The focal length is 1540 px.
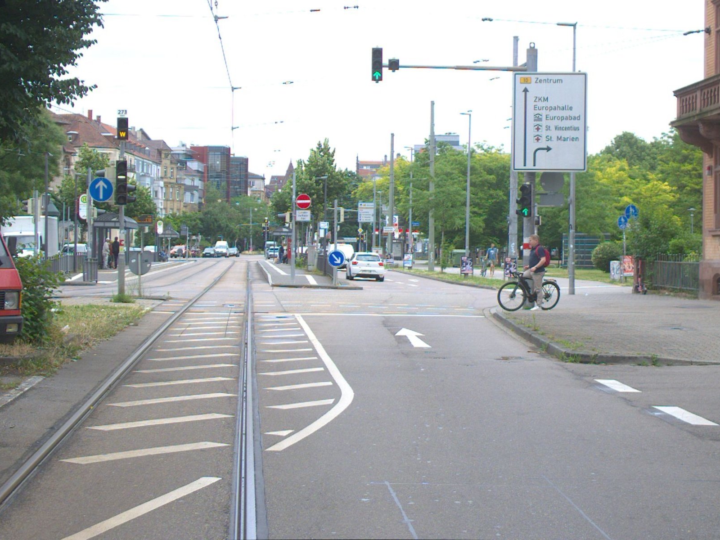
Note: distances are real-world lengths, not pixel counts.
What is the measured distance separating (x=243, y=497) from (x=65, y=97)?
10.8m

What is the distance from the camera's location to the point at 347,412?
1388 cm

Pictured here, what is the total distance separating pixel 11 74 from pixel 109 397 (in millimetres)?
4519

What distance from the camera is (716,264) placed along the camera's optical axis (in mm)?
41880

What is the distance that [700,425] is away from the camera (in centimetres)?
1355

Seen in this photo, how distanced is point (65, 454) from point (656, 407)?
629 cm

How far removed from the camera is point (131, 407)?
46.3 ft

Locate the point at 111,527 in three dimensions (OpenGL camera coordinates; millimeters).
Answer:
(-1344, -1379, -8324)

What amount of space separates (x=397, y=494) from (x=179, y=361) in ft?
34.1

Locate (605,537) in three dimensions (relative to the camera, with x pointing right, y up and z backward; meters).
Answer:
(1.30, -1.41, -8.17)

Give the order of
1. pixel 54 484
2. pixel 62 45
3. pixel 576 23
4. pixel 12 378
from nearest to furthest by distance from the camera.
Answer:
pixel 54 484 < pixel 12 378 < pixel 62 45 < pixel 576 23

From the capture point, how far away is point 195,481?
9.92 metres

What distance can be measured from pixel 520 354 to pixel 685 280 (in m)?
24.9

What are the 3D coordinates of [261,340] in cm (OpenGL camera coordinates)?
(-152, -108, -2370)

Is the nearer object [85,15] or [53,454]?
[53,454]

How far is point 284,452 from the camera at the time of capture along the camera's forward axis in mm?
11254

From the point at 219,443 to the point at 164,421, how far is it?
1.48 meters

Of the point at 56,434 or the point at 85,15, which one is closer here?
the point at 56,434

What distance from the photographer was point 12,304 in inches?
635

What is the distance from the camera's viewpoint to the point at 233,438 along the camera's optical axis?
1200 cm

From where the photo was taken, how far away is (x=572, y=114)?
37.4 meters

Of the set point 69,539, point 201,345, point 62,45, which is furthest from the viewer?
point 201,345

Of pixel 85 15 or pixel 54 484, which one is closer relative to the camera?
pixel 54 484
